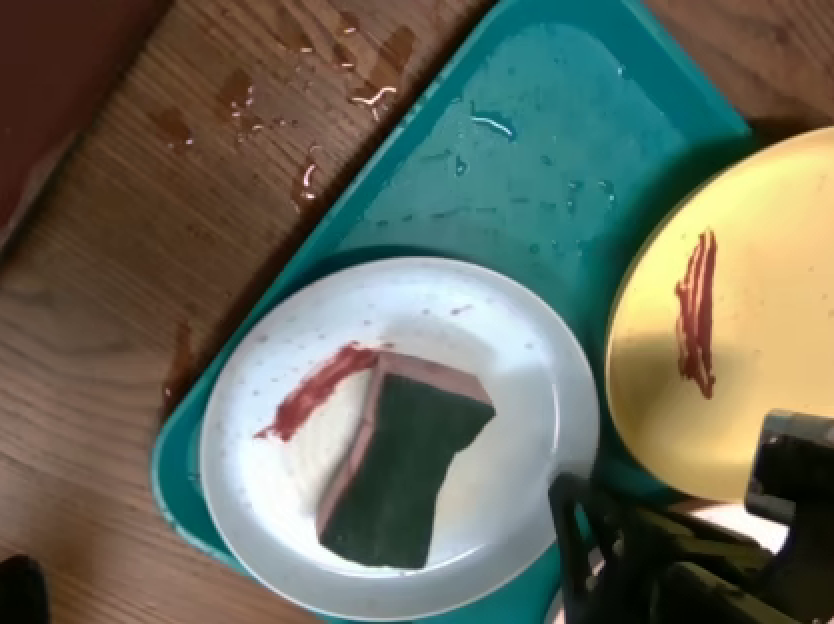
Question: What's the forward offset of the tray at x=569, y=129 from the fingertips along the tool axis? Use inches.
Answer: 8.9

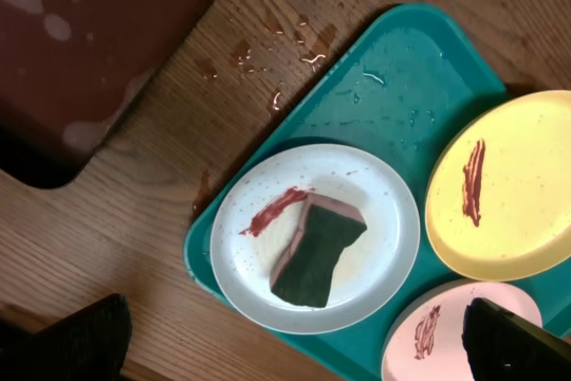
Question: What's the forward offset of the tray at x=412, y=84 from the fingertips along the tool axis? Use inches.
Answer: 8.9

